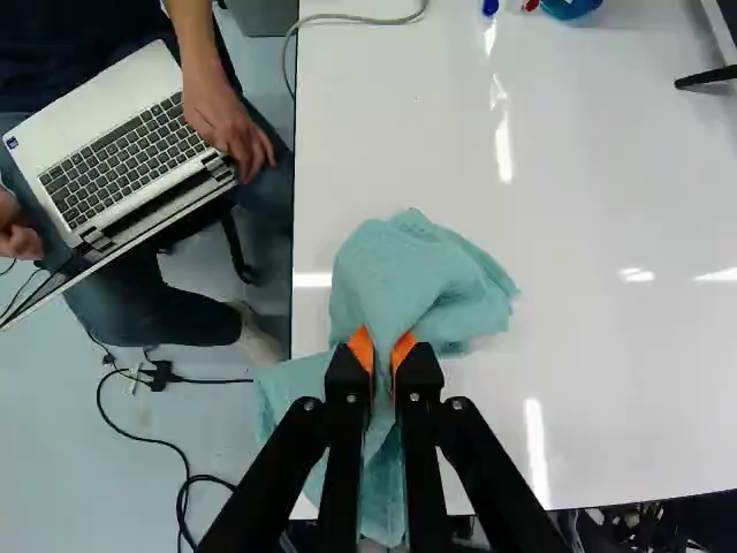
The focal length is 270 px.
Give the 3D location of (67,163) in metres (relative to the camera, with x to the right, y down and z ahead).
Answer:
(-0.504, -0.200, 0.427)

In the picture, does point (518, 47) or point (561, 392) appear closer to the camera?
point (561, 392)

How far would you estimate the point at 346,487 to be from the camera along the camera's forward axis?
0.09 meters

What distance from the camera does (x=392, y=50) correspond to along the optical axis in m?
0.32

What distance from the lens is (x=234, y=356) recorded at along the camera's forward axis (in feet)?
3.23

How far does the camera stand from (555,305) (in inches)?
10.31

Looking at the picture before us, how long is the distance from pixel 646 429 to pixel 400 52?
460 millimetres

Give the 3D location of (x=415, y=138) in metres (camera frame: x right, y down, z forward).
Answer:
(0.039, -0.161, 0.299)

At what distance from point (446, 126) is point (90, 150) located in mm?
555

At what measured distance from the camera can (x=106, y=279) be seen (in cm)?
44.0

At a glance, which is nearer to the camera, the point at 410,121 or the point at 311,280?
the point at 311,280

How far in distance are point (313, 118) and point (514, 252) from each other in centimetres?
26.0

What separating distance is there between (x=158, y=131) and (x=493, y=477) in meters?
0.61

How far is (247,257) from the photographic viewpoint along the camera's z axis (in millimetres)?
1051

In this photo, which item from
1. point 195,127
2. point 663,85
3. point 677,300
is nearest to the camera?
point 677,300

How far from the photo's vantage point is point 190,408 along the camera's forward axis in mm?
963

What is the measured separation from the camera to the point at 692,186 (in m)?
0.28
